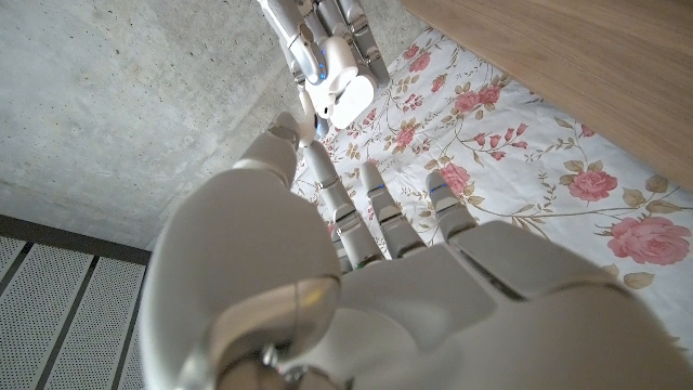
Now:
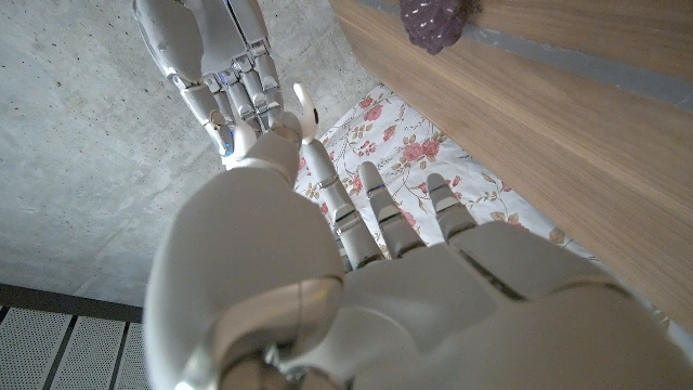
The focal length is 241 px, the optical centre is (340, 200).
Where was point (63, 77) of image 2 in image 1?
[120, 45]
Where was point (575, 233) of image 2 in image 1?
[687, 177]
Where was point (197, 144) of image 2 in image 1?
[239, 108]
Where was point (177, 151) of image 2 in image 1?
[221, 115]
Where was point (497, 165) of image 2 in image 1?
[580, 103]
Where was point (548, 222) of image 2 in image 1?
[645, 169]
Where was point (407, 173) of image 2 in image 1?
[460, 126]
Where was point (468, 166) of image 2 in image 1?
[536, 111]
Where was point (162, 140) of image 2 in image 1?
[208, 105]
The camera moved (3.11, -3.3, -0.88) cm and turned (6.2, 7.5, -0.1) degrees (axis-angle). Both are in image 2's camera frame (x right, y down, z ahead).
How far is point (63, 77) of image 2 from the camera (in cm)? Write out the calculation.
Match in image 1: (120, 45)
Lens distortion: small, but non-square pixels can throw off triangulation
Depth ~ 64.3 cm
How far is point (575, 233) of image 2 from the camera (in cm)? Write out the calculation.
Match in image 1: (687, 177)
Lens distortion: small
With the camera's turn undone = (687, 177) rotated by (-6.2, -7.5, 0.1) degrees = (604, 205)
Disparity in x = 604 - 575 = 29 px
Pixels from centre = 604 - 340 = 264 px
Depth = (focal length * move right - pixels from centre * move ahead) / disparity = (241 * 3.11 - 264 * (-0.88)) / 29 = (749.51 - (-232.32)) / 29 = 981.83 / 29 = 33.9 cm
